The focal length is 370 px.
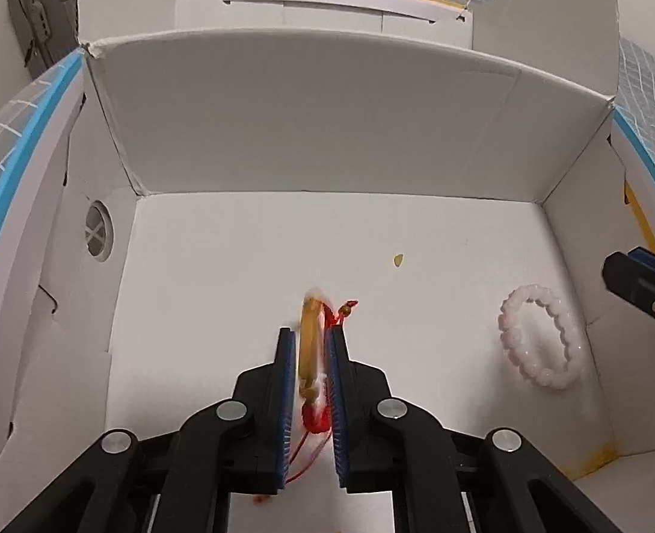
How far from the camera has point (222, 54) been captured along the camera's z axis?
0.503 ft

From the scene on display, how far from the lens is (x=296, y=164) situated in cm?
22.8

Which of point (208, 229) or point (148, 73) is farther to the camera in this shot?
point (208, 229)

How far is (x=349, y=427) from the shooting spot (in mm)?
76

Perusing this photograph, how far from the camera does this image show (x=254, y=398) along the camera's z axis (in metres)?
0.085

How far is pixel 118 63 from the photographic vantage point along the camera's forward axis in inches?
5.61

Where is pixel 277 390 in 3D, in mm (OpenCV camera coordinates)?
(-12, 31, 88)

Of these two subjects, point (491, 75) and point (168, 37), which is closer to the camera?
point (168, 37)

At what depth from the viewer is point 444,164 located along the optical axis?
23.7 centimetres

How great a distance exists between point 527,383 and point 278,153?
0.705ft

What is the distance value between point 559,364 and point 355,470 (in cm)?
21.5

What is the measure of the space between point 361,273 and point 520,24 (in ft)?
0.995

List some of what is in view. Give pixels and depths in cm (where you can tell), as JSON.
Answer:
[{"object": "white cardboard box", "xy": [311, 140], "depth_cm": 21.1}, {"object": "red cord bracelet", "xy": [314, 368]}, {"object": "small yellow fleck", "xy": [399, 261], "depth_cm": 23.5}]

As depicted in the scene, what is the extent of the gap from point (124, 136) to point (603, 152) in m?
0.321

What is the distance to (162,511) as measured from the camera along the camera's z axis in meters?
0.046

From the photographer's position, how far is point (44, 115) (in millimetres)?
108

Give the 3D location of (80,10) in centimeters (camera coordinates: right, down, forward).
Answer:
(-12.2, -12.7, 11.9)

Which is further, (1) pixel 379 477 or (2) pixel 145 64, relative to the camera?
(2) pixel 145 64
